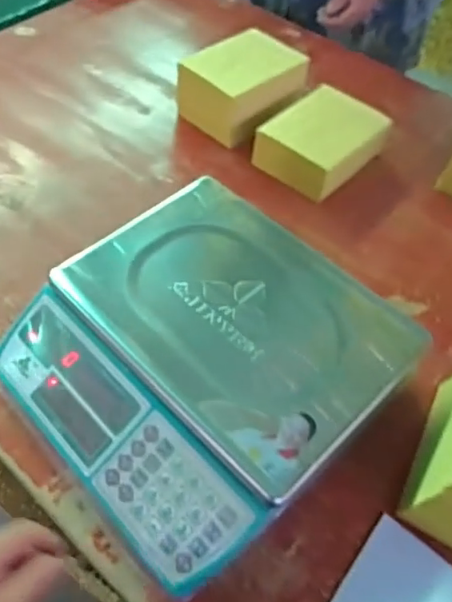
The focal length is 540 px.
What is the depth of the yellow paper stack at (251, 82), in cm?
81.8
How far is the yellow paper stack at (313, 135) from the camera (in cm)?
77.2
